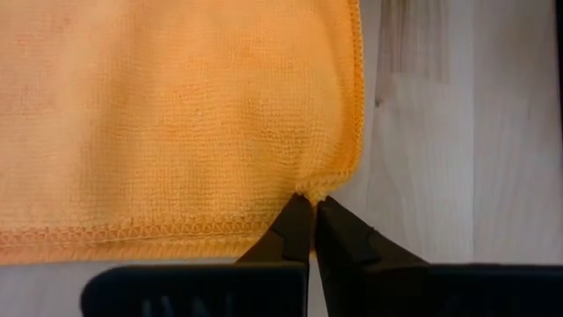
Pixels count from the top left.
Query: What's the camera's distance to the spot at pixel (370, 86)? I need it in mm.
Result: 122 mm
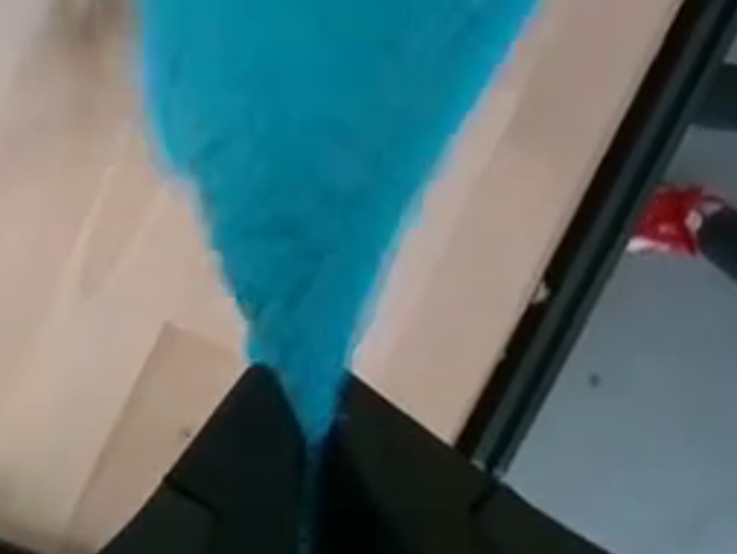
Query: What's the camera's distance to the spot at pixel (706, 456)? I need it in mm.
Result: 1515 mm
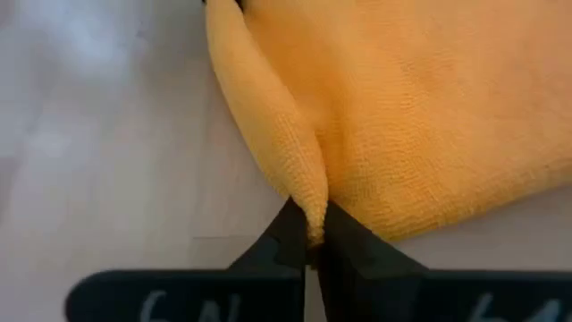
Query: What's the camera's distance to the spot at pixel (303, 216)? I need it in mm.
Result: 89 mm
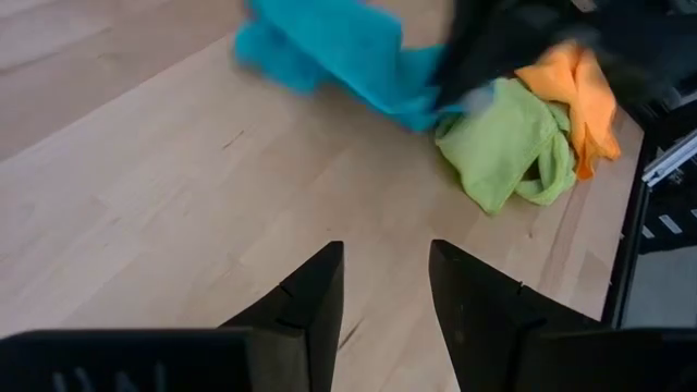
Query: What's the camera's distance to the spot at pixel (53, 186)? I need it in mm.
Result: 216 mm
